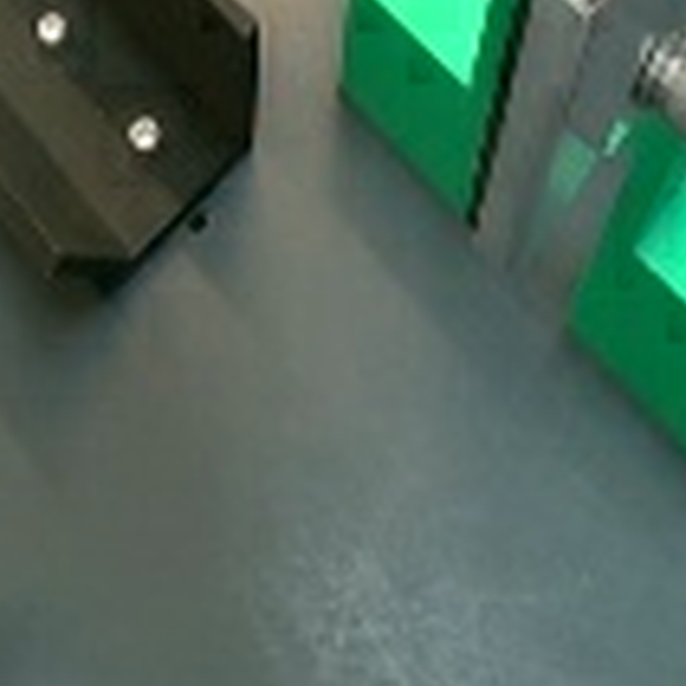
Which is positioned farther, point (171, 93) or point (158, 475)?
point (171, 93)

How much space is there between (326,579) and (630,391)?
10.8cm

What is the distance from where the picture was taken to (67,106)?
0.34 meters

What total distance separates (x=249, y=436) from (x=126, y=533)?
0.04m

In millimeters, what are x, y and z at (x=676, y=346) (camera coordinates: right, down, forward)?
(96, 0, 305)

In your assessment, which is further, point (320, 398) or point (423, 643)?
point (320, 398)

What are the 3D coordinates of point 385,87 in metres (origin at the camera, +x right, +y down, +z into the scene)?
(0.014, -0.066, 0.344)

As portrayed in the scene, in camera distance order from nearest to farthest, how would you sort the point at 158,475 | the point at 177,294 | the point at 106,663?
the point at 106,663, the point at 158,475, the point at 177,294

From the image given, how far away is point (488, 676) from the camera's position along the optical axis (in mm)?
296

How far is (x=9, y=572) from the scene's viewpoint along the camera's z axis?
11.46 inches

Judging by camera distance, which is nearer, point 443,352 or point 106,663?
point 106,663

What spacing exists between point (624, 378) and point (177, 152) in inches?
6.12

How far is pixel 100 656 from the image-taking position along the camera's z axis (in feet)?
0.94

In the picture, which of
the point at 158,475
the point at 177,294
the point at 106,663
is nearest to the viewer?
the point at 106,663

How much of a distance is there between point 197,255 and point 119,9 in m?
0.08

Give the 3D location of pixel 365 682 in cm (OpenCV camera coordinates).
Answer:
(0.5, 7.0, 29.2)

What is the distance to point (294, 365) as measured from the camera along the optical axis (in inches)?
12.75

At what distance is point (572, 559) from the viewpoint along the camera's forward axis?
1.020ft

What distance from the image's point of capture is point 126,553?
0.975 feet

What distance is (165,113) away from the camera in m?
0.35

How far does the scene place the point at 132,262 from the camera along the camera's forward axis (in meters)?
0.32

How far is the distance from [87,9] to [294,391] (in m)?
0.14

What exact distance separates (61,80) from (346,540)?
0.513ft
